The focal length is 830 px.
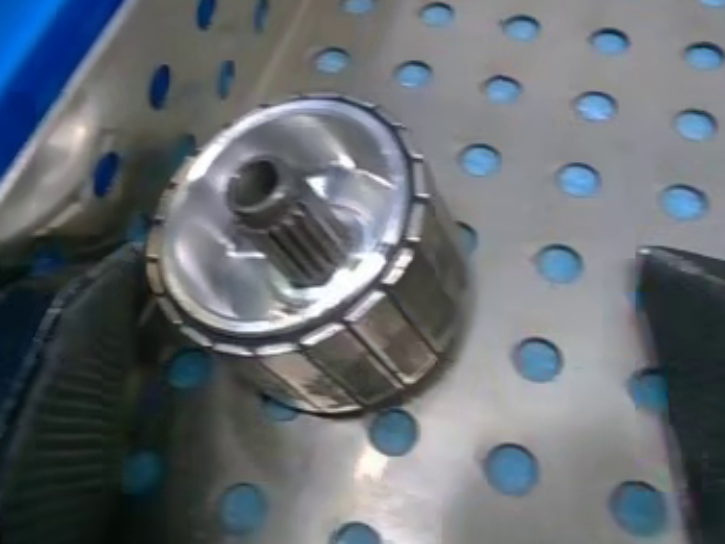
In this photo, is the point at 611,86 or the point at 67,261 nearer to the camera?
the point at 67,261

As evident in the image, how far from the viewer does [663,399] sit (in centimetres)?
10.7

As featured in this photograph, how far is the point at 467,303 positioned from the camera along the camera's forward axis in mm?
114

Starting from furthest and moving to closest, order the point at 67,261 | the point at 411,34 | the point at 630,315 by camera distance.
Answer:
1. the point at 411,34
2. the point at 630,315
3. the point at 67,261

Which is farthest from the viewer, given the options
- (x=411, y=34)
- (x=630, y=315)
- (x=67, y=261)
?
(x=411, y=34)

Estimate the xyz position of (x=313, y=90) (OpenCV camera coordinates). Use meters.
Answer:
(-0.008, -0.030, 0.135)

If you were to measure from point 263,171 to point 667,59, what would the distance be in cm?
8.1

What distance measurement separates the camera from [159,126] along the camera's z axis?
108 mm

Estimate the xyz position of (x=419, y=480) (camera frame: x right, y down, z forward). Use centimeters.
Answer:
(0.7, 2.5, 10.3)

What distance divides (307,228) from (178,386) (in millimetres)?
33

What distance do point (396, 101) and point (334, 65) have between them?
13 millimetres

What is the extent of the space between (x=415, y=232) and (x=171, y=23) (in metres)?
0.044

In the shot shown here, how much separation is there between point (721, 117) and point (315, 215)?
7.4 centimetres

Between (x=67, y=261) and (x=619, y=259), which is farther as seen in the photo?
(x=619, y=259)

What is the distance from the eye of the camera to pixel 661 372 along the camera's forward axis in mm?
99

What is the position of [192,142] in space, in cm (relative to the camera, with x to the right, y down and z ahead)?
(-2.5, -1.9, 11.7)

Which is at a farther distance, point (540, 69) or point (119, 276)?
point (540, 69)

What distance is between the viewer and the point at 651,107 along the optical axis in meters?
0.130

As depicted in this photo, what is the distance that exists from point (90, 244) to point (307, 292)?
0.027 meters

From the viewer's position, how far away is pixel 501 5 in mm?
143

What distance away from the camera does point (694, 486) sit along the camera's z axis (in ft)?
0.300

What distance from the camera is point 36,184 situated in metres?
0.088

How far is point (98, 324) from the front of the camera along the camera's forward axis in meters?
0.081
